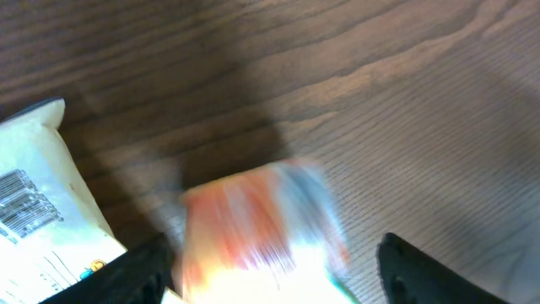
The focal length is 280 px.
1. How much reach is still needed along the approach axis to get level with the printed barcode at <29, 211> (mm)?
approximately 11 mm
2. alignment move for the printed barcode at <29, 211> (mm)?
left by 91 mm, then up by 7 mm
